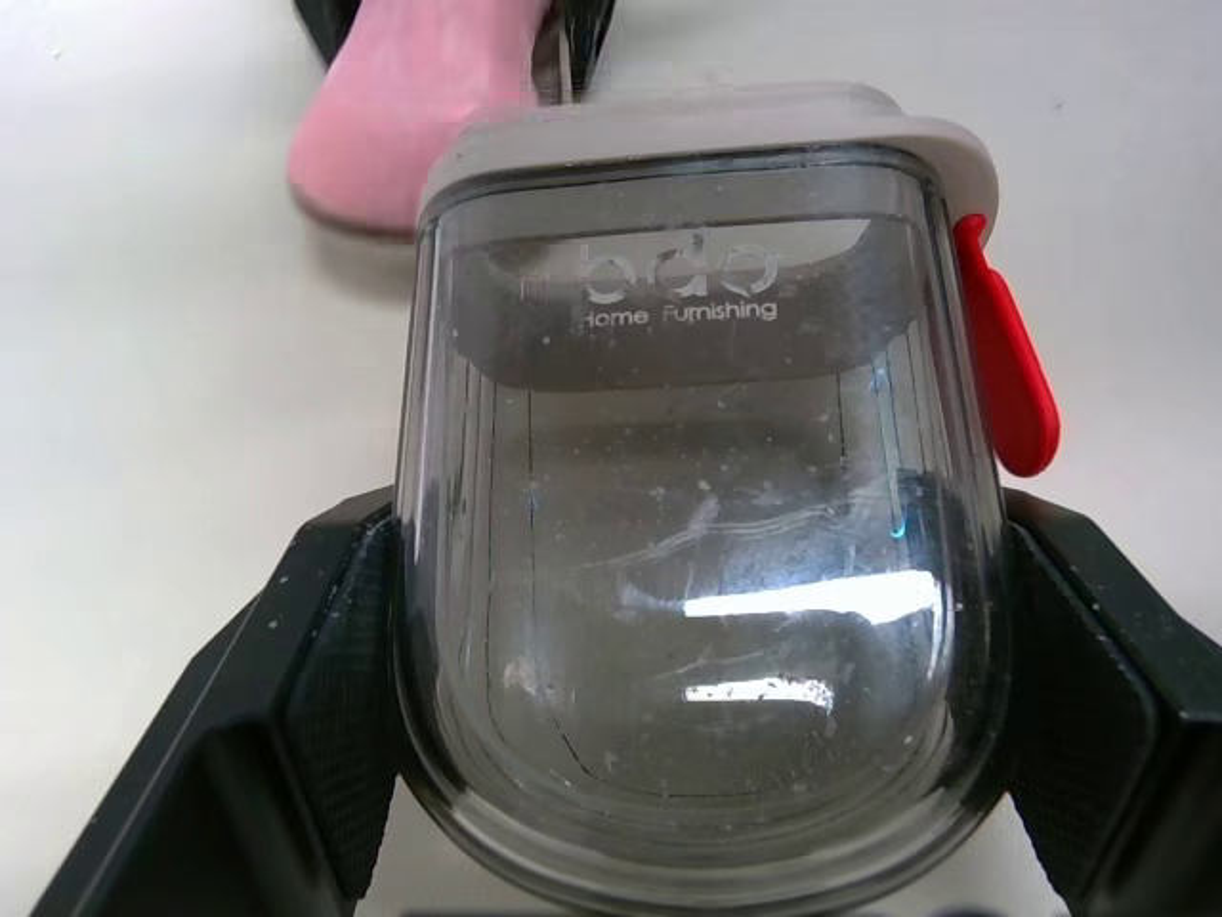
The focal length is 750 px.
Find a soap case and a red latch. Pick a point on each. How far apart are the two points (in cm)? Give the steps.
Soap case: pixel (699, 574), depth: about 7.8 cm
Red latch: pixel (1007, 373), depth: about 9.2 cm
Offset in the image plane: about 4.6 cm
Depth offset = 9.2 - 7.8 = 1.4 cm
Distance = sqrt(offset in the image plane^2 + depth offset^2) = sqrt(4.6^2 + 1.4^2) = 4.8 cm
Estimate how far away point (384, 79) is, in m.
0.141
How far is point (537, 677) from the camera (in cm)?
7.5
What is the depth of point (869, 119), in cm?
8.7
